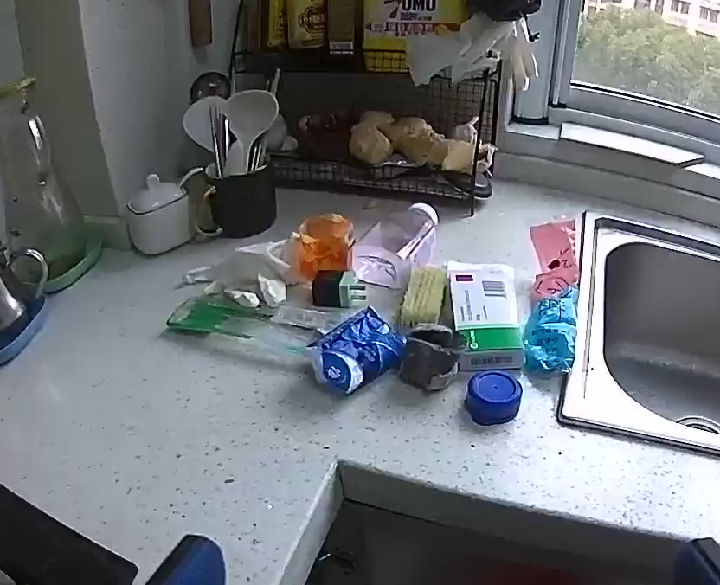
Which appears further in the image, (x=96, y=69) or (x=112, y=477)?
(x=96, y=69)

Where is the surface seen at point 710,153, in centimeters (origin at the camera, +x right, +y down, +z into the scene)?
(56.9, -26.2, 72.8)

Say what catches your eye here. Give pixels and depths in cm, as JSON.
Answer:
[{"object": "counter", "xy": [161, 435], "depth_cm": 42.3}, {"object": "white box", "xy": [483, 314], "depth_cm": 48.1}, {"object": "speckled corner countertop", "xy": [106, 427], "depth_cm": 43.3}]

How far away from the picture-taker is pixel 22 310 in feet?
1.82

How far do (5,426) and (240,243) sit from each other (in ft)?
1.22

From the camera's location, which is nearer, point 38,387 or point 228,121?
point 38,387

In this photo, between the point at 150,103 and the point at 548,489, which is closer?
the point at 548,489

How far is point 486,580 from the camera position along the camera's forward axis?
17.50 inches

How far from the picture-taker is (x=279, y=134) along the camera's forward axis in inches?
31.75

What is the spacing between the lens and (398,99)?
0.79 m

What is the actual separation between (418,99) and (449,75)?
141mm

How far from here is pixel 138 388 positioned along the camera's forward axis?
0.47 metres

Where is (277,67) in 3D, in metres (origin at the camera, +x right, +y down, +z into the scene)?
(-0.138, -0.357, 0.775)

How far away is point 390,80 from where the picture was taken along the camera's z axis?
77.7cm

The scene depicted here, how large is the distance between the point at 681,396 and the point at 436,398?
1.582 ft

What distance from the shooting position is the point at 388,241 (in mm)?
570

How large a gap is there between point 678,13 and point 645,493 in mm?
776

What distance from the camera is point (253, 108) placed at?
26.64 inches
